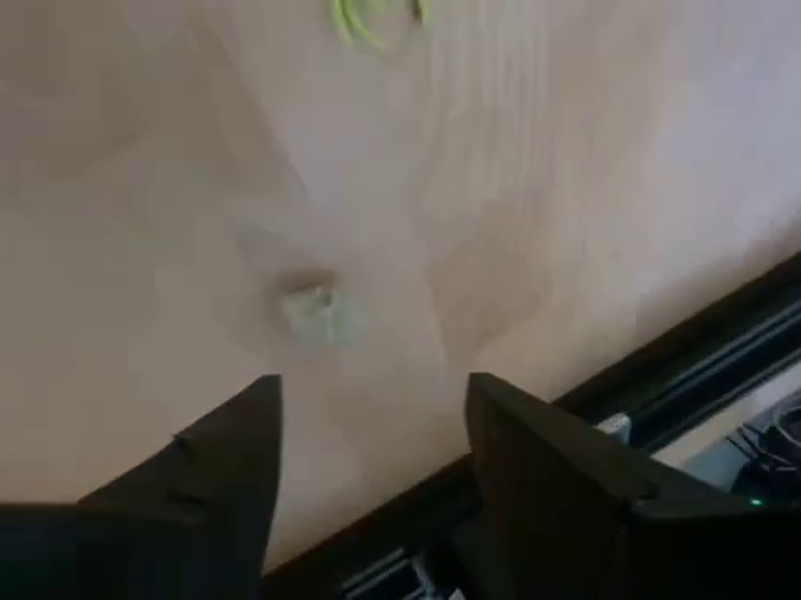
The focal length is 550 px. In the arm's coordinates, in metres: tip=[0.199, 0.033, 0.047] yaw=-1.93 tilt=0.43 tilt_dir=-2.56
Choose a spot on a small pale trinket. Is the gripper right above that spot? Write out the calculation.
Small pale trinket: pixel (314, 312)
Spot straight below the gripper: (293, 265)
Offset right in the picture ≈ 0.006 m
Offset up in the picture ≈ -0.019 m
Picture right, in the arm's axes = (cos(yaw), sin(yaw)) = (cos(-1.93), sin(-1.93)) = (-0.352, -0.936)
Picture up, in the arm's axes = (-sin(yaw), cos(yaw)) = (0.936, -0.352)
Move = offset right * picture right + offset up * picture up = 0.006 * (-0.352, -0.936) + (-0.019) * (0.936, -0.352) = (-0.020, 0.001) m
New position = tip + move = (0.199, 0.033) + (-0.020, 0.001) = (0.179, 0.034) m
Distance to move = sqrt((-0.020)^2 + 0.001^2) = 0.02002 m
Lined up (within 0.02 m)? 0.02002 >= 0.02, so no
